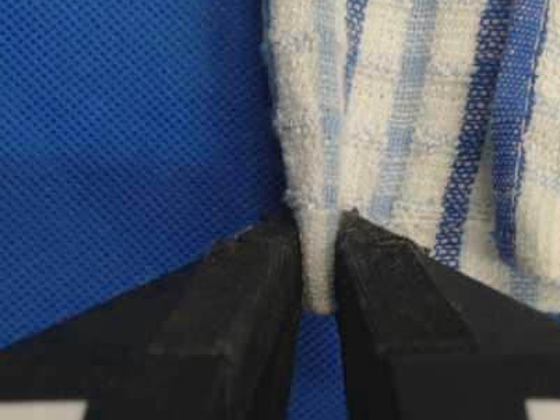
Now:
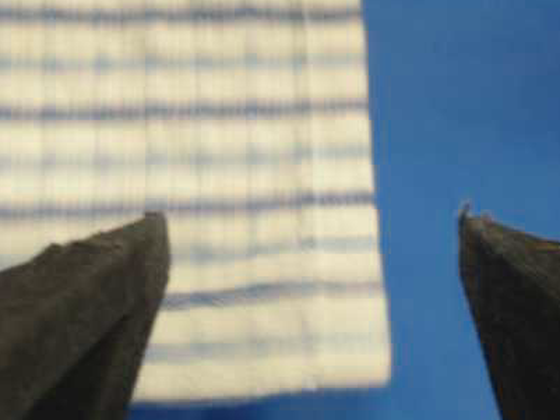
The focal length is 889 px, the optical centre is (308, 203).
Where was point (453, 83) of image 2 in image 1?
out of view
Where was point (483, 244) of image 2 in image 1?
on the gripper
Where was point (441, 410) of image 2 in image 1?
out of view
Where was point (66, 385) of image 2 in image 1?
on the gripper
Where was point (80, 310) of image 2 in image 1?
on the gripper
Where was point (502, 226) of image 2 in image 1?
on the gripper
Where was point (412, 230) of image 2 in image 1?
out of view
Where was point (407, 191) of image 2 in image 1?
out of view
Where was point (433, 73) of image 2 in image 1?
out of view
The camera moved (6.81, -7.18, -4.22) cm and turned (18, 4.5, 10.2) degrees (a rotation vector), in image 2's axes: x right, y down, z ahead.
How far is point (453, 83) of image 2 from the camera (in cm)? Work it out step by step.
In image 1: out of view, so can't triangulate
Depth by eye ≈ 22.8 cm
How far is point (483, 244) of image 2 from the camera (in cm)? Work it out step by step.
In image 1: it moves with the camera, so can't triangulate
Depth by eye ≈ 14.6 cm
